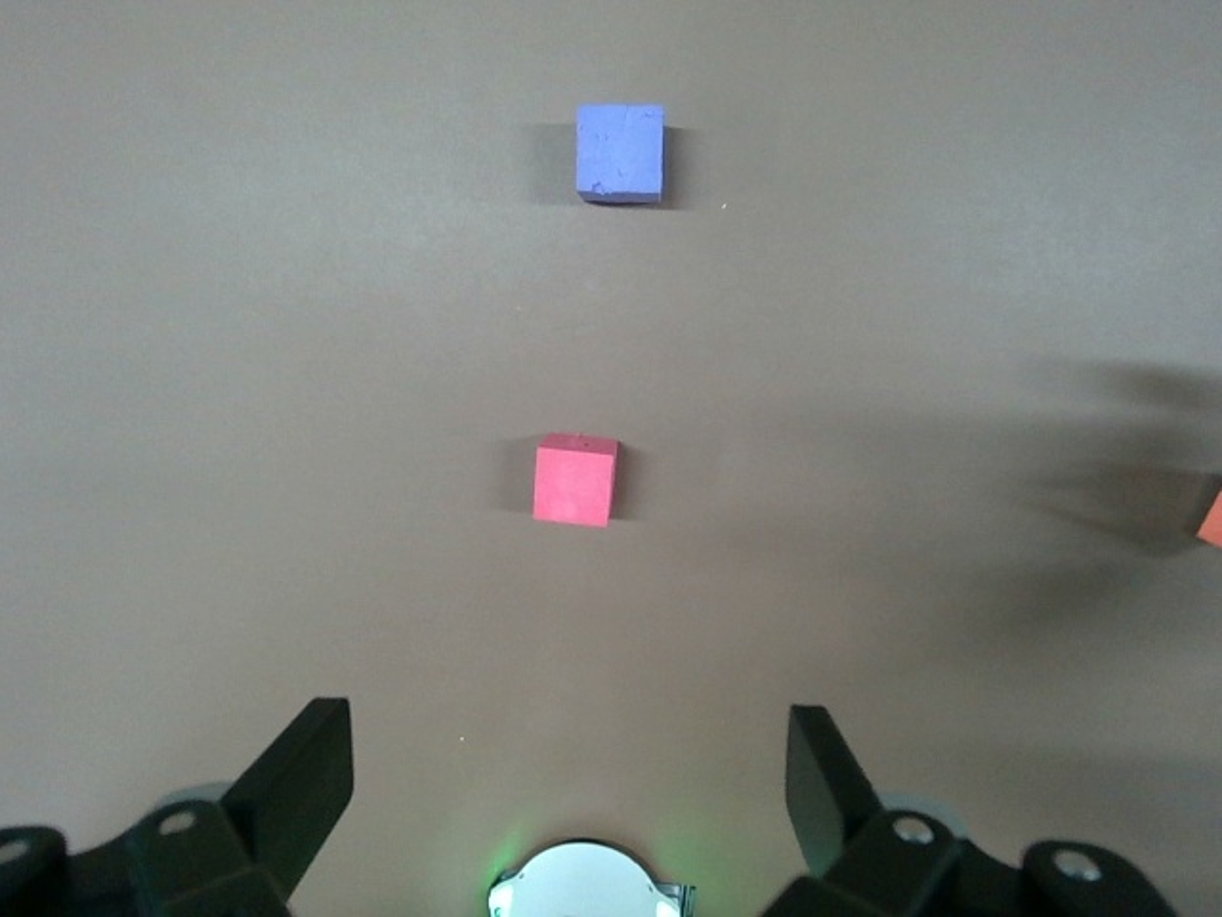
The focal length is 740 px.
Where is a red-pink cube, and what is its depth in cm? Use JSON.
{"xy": [575, 480], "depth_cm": 58.0}
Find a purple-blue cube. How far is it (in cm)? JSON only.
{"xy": [623, 153], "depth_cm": 52.3}
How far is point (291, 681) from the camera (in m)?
0.695
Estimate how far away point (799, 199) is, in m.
0.578
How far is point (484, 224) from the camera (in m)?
0.594
